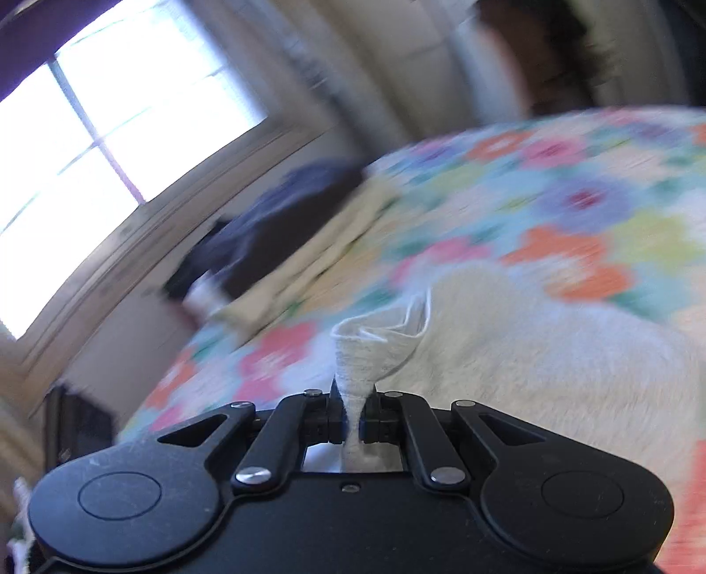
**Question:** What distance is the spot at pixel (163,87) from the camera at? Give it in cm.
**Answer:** 107

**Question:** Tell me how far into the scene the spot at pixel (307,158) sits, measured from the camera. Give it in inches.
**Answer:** 54

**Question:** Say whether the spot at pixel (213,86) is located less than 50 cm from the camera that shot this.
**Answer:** no

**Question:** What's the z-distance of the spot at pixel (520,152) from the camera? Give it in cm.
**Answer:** 58

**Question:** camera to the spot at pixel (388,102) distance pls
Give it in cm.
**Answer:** 123

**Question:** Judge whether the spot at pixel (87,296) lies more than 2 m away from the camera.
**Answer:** no

